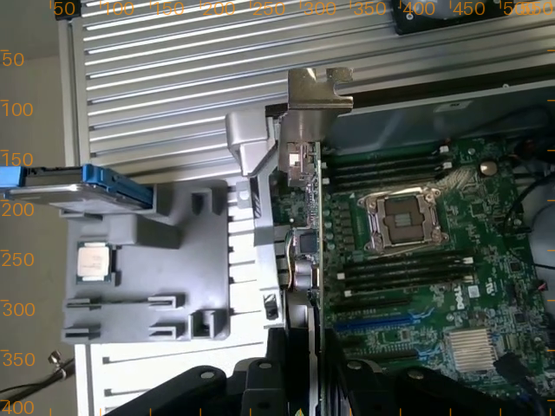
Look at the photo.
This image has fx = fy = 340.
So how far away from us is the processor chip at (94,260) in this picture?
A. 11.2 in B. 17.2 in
B
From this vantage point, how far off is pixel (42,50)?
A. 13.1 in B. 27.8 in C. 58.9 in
C
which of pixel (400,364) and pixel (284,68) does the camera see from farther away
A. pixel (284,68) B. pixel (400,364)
A
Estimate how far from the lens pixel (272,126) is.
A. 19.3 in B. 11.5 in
B
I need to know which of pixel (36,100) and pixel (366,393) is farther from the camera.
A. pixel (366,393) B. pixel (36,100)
B
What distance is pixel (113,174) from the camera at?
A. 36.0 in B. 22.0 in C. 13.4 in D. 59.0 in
C
